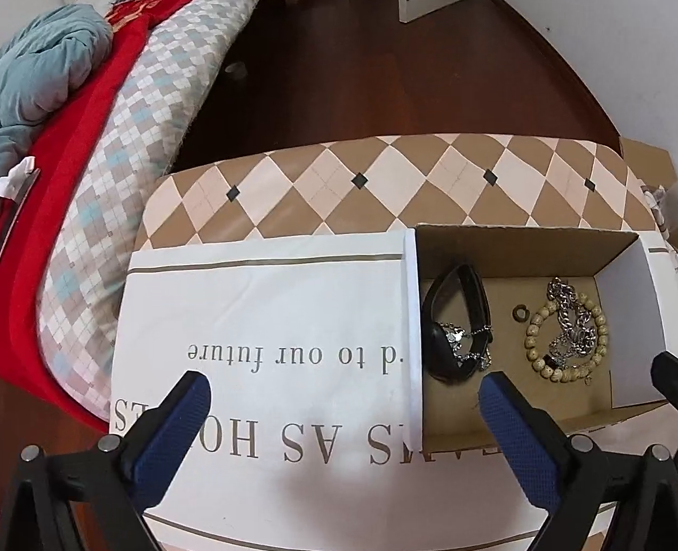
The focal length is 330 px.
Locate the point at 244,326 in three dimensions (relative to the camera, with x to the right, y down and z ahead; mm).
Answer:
(-74, 39, 245)

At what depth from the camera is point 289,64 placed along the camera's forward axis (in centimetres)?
113.6

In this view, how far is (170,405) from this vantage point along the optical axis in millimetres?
85

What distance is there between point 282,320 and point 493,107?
107.3cm

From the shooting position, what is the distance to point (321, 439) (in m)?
0.206

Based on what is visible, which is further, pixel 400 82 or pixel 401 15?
pixel 401 15

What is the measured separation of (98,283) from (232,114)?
3.131 feet

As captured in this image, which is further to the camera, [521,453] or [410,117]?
[410,117]

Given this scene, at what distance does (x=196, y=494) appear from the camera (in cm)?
19.5

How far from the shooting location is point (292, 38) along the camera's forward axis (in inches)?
48.79

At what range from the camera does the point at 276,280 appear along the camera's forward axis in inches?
10.13

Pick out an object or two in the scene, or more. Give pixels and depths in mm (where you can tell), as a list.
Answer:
- open cardboard box [527,240]: 183 mm
- wooden bead bracelet [535,328]
- bed [89,172]: 324 mm
- black watch [452,321]
- silver chain [573,315]

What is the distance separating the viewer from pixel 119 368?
0.797 feet

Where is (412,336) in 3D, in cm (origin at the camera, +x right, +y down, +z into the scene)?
(3.6, 3.0, 15.7)

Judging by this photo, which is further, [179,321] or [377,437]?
[179,321]

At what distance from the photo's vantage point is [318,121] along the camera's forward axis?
96.1 centimetres

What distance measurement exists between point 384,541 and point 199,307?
0.232 metres

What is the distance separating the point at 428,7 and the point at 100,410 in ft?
6.352
